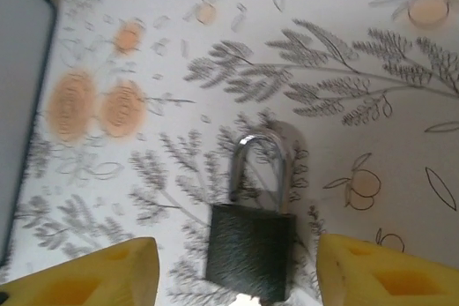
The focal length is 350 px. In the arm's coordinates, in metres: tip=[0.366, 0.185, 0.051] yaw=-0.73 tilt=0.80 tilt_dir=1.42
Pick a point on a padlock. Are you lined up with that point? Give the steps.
Padlock: pixel (251, 240)
Where the gripper would land if it went straight down: (274, 240)
Gap right in the picture ≈ -0.008 m
Gap up in the picture ≈ 0.000 m
Picture right, in the arm's axes = (cos(yaw), sin(yaw)) = (cos(-0.73), sin(-0.73)) = (0.745, -0.667)
Picture up, in the arm's axes = (-sin(yaw), cos(yaw)) = (0.667, 0.745)
Move = gap right × picture right + gap up × picture up = -0.008 × (0.745, -0.667) + 0.000 × (0.667, 0.745) = (-0.006, 0.005) m
Goal = tip + move = (0.366, 0.185) + (-0.006, 0.005) = (0.360, 0.190) m
Length of the move = √((-0.006)² + 0.005²) = 0.008 m
Lined up (within 0.02 m)? 0.008 < 0.02, so yes
